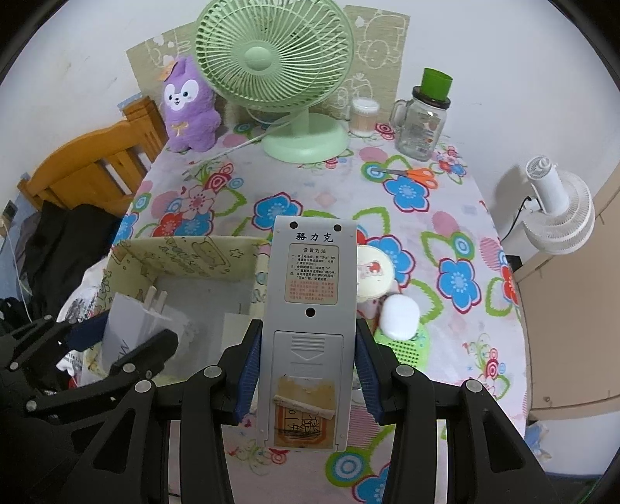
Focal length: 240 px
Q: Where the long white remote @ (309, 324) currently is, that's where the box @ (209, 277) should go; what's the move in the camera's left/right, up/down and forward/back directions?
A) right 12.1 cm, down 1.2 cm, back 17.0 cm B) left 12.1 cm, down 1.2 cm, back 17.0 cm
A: A)
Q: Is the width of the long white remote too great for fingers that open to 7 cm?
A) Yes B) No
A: B)
